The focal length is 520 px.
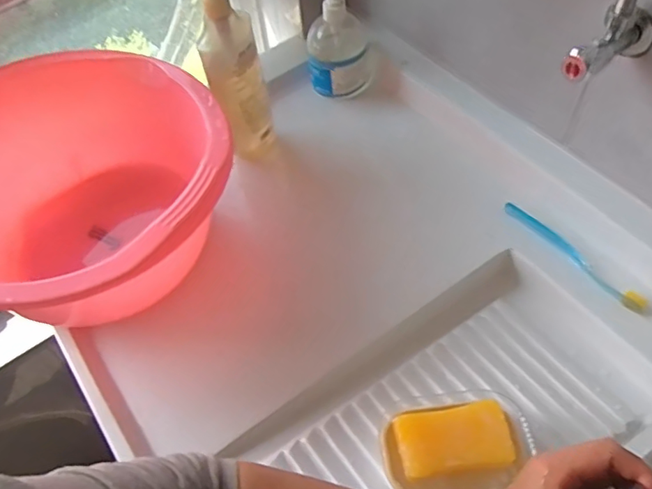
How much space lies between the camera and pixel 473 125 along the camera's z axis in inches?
29.02

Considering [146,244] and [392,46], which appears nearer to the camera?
[146,244]

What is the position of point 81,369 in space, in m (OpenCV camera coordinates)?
(-0.280, 0.144, 0.572)

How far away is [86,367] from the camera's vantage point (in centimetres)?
57.5

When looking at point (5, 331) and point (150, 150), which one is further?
point (5, 331)

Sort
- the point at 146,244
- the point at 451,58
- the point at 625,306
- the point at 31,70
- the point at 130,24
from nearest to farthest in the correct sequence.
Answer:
the point at 146,244
the point at 625,306
the point at 31,70
the point at 451,58
the point at 130,24

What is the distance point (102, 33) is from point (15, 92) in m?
0.334

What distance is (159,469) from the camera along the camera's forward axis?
1.032 feet

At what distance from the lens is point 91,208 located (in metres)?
0.739

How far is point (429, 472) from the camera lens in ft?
1.557

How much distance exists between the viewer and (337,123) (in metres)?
0.821

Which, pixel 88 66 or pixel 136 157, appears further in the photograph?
pixel 136 157

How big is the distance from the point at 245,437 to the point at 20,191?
481 mm

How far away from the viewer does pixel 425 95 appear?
2.582ft

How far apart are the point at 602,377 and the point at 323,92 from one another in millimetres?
548

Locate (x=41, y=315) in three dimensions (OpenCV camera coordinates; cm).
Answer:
(-31.5, 8.0, 55.7)

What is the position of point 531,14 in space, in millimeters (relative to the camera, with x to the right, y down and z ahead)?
(242, -270, 664)

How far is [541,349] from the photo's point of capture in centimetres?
59.2

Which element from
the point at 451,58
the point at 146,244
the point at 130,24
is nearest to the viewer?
the point at 146,244

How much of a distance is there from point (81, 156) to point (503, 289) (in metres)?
0.613

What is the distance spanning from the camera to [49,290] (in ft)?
1.482

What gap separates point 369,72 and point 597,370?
0.518 m

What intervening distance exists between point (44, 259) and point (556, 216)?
0.682 m
